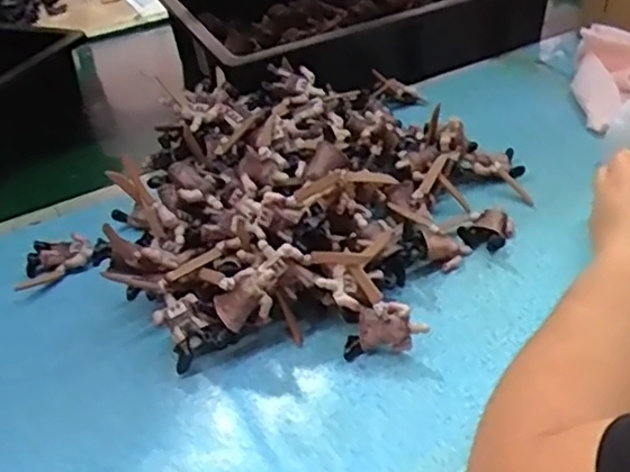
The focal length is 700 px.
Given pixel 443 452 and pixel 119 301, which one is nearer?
pixel 443 452

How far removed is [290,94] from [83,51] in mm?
533

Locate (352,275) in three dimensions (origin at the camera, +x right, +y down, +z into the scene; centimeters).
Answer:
(2.7, 2.9, 50.7)

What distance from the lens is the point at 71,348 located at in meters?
0.550

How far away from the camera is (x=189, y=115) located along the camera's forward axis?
2.105 feet

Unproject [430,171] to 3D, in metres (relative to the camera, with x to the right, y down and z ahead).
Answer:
(0.102, -0.057, 0.619)

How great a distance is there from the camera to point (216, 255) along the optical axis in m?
0.538

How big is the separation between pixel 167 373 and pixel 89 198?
25.9 cm

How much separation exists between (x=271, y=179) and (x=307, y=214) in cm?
5.9

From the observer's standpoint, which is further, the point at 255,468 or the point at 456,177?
the point at 456,177

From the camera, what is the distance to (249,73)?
0.701 meters

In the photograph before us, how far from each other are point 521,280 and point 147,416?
0.996 ft

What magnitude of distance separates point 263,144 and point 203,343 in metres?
0.177

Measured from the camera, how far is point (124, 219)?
2.114 feet

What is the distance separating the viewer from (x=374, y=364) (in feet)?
1.648

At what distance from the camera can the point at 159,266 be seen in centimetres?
53.3

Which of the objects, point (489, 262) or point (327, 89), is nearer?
point (489, 262)

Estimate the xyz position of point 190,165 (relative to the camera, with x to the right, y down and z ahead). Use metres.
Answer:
(-0.100, -0.057, 0.570)

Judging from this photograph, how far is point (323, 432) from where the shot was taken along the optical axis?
1.508 feet

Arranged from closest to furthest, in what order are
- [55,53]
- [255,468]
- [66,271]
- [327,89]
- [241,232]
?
[255,468]
[241,232]
[66,271]
[327,89]
[55,53]

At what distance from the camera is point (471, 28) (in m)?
0.784

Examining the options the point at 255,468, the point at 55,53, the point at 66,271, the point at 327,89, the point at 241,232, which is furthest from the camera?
the point at 55,53

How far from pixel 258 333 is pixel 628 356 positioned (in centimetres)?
26.6
